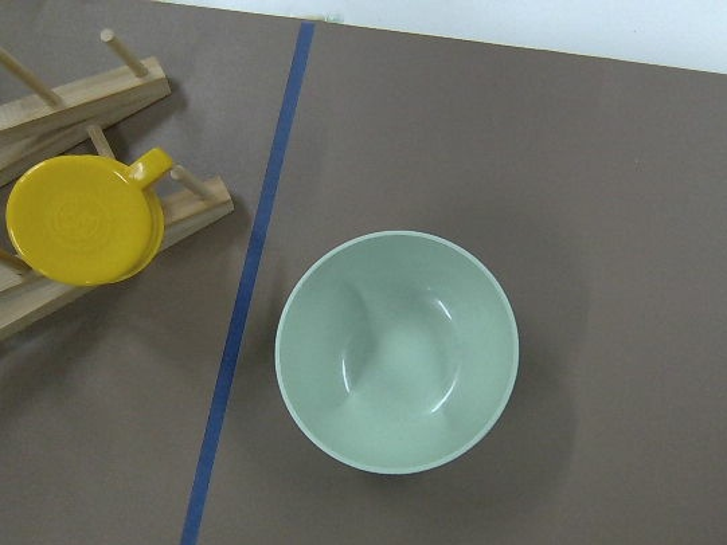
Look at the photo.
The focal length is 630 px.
Would a ruler show the pale green bowl as wider than 10 cm? Format: JSON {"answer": true}
Let me know the depth of the yellow cup. [centimetres] Format: JSON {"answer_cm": 31.8}
